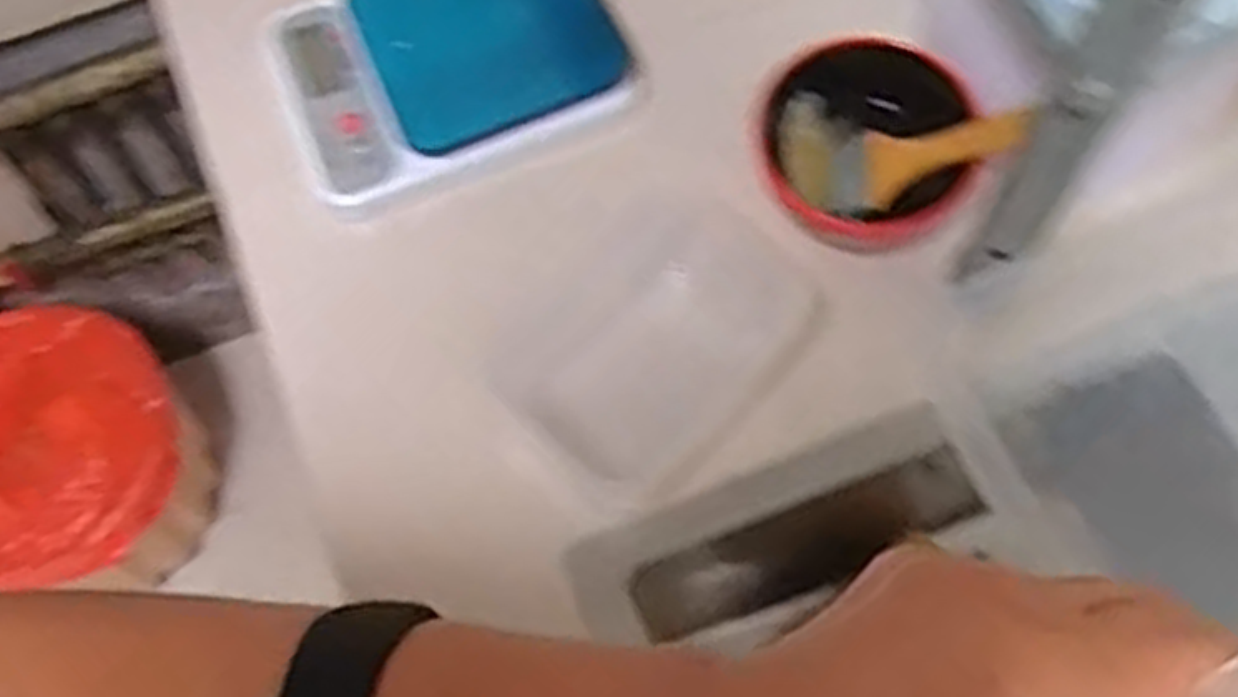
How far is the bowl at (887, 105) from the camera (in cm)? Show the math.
Opposite edges: (761, 168), (981, 168)
Actual span ≈ 11.6 cm
Apparent span = 981 - 761 = 220 px
Focal length ≈ 1250 px
Depth = focal length · actual span / apparent span = 1250 · 11.6 / 220 = 65.9 cm
